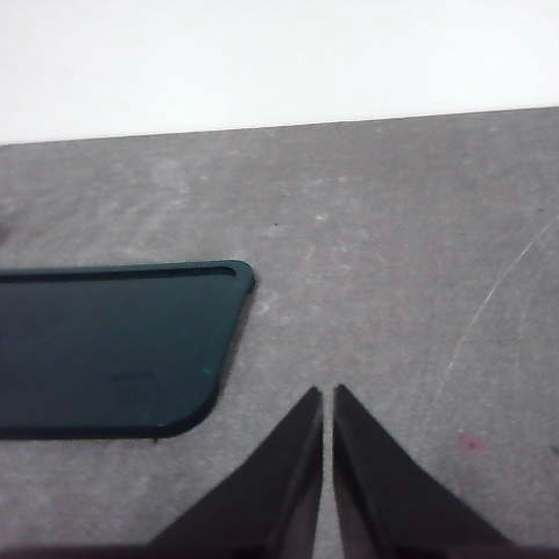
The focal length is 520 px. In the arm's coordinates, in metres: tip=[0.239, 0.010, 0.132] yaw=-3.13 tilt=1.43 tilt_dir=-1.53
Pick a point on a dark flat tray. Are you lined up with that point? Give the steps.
Dark flat tray: at (82, 348)
Where the gripper would land, going straight down: below the picture
Gap right in the picture ≈ -0.172 m
Gap up in the picture ≈ 0.177 m
Picture right, in the arm's axes = (cos(yaw), sin(yaw)) = (cos(-3.13), sin(-3.13)) = (-1.000, -0.012)
Picture up, in the arm's axes = (-sin(yaw), cos(yaw)) = (0.012, -1.000)
Move = gap right × picture right + gap up × picture up = -0.172 × (-1.000, -0.012) + 0.177 × (0.012, -1.000) = (0.174, -0.175) m
New position = tip + move = (0.239, 0.010) + (0.174, -0.175) = (0.413, -0.165) m
Distance to move = √(0.174² + (-0.175)²) = 0.247 m
Lined up (within 0.02 m)? 0.247 ≥ 0.02, so no
